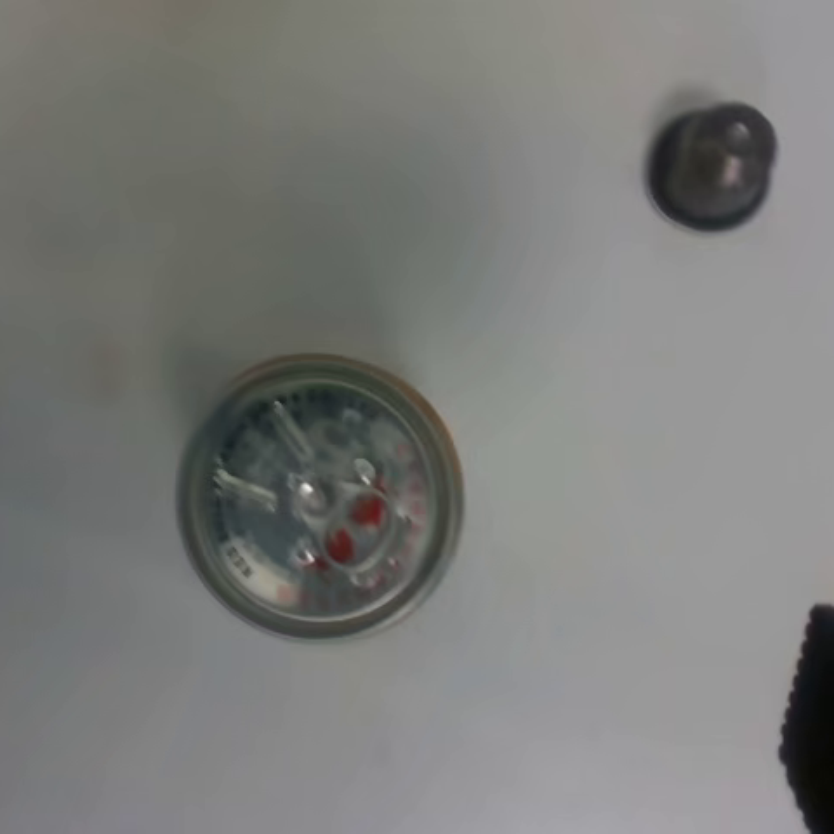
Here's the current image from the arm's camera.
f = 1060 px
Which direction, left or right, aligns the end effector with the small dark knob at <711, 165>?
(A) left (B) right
B

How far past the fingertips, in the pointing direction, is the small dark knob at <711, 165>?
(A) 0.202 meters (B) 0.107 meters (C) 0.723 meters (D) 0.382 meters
A

